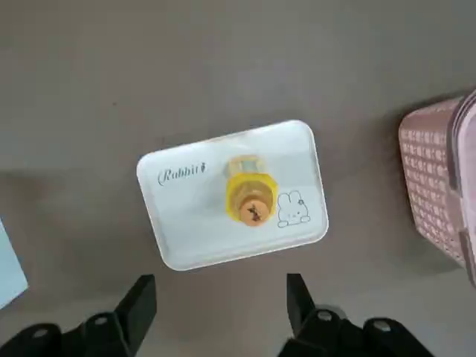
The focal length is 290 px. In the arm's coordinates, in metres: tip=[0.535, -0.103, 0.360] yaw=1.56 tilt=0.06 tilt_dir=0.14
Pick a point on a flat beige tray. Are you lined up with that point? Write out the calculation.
Flat beige tray: pixel (187, 223)
Going straight down, the gripper lands at: (230, 202)
Gap right in the picture ~ -0.083 m
Gap up in the picture ~ -0.084 m
Picture right, in the arm's axes = (cos(yaw), sin(yaw)) = (cos(1.56), sin(1.56)) = (0.011, 1.000)
Picture up, in the arm's axes = (-sin(yaw), cos(yaw)) = (-1.000, 0.011)
Move = gap right * picture right + gap up * picture up = -0.083 * (0.011, 1.000) + (-0.084) * (-1.000, 0.011) = (0.083, -0.084) m
Target = tip + move = (0.535, -0.103) + (0.083, -0.084) = (0.618, -0.187) m
Length of the move = sqrt(0.083**2 + (-0.084)**2) = 0.118 m
Lined up (within 0.02 m)? 0.118 >= 0.02, so no
